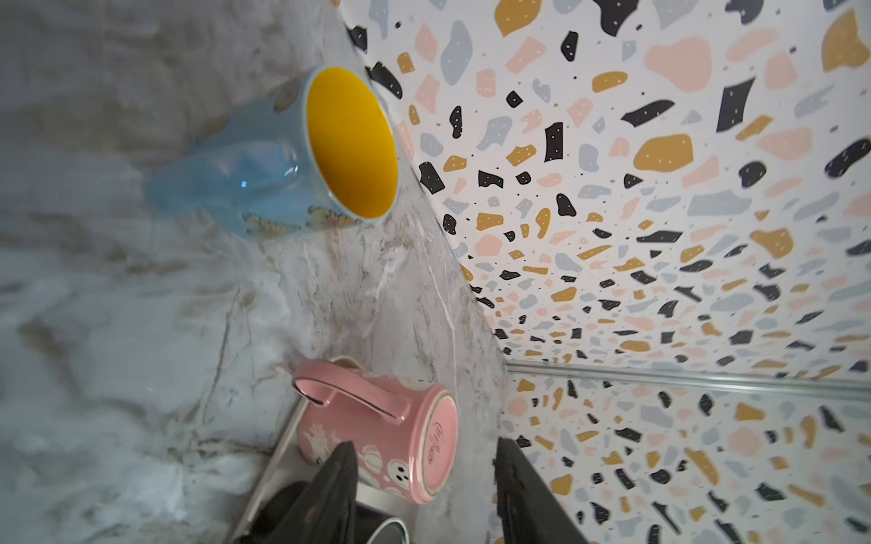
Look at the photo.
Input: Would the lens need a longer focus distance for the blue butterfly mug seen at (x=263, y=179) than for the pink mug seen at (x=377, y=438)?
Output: No
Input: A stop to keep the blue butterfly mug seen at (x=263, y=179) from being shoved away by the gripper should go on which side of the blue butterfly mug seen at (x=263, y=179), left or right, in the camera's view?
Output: Left
